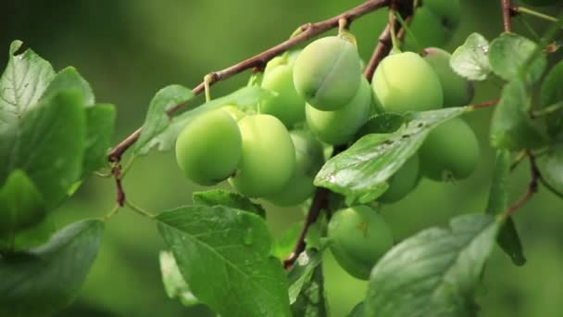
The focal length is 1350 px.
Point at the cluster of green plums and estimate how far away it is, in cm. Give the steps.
Pixel: (323, 123)
Endpoints: (179, 157), (470, 98)
Size in pixels = √((470 - 179)² + (157 - 98)²) = 297 px
Actual size ≈ 13.0 cm
Depth = focal length · actual size / size in pixels = 1350 · 13.0 / 297 = 59.1 cm
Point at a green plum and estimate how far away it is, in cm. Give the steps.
Pixel: (264, 157)
Endpoints: (259, 196), (268, 115)
Size in pixels = √((268 - 259)² + (196 - 115)²) = 81 px
Actual size ≈ 3.5 cm
Depth = focal length · actual size / size in pixels = 1350 · 3.5 / 81 = 58.3 cm
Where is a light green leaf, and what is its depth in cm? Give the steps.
Pixel: (378, 158)
Endpoints: (317, 185), (463, 107)
Size in pixels = √((463 - 317)² + (185 - 107)²) = 166 px
Actual size ≈ 6.5 cm
Depth = focal length · actual size / size in pixels = 1350 · 6.5 / 166 = 52.9 cm
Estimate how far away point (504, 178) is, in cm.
50.7
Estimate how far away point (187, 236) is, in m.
0.537
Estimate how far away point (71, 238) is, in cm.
51.3
